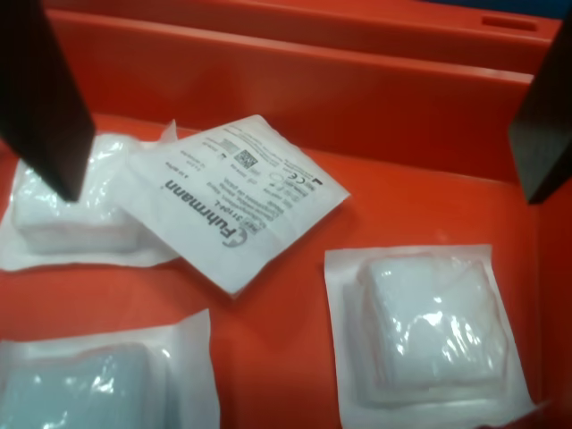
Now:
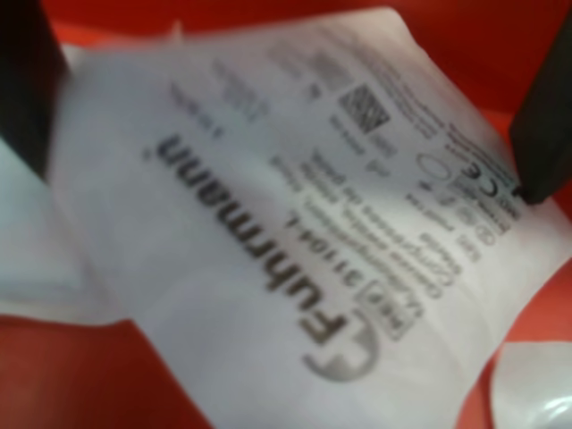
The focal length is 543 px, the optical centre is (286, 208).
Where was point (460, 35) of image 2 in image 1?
[307, 121]
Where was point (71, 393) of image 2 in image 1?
[145, 293]
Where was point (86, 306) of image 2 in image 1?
[146, 256]
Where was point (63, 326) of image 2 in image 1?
[135, 267]
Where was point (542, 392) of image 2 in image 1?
[341, 268]
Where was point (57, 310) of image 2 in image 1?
[132, 260]
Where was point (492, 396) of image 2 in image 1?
[324, 272]
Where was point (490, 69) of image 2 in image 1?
[323, 135]
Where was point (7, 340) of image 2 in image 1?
[110, 275]
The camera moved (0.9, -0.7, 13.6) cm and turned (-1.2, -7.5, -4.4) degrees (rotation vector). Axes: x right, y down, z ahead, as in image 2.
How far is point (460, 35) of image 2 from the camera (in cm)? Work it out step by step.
Match in image 1: (307, 121)
Lens distortion: small
With the camera's turn undone = (307, 121) rotated by (1.2, 7.5, 4.4) degrees = (386, 113)
Disparity in y = 113 − 35 = 78 px
Pixels from centre = 113 − 208 = -95 px
Depth = (focal length × move down − pixels from centre × move ahead) ÷ disparity = (543 × (-0.7) − (-95) × 13.6) ÷ 78 = (-380.1 − (-1292)) ÷ 78 = 911.9 ÷ 78 = 11.7 cm
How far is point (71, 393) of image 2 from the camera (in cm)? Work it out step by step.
Match in image 1: (145, 293)
Lens distortion: small
With the camera's turn undone = (145, 293) rotated by (1.2, 7.5, 4.4) degrees = (214, 271)
Disparity in x = 214 − 71 = 143 px
Pixels from centre = 214 − 286 = -72 px
Depth = (focal length × move right − pixels from centre × move ahead) ÷ disparity = (543 × 0.9 − (-72) × 13.6) ÷ 143 = (488.7 − (-979.2)) ÷ 143 = 1467.9 ÷ 143 = 10.3 cm
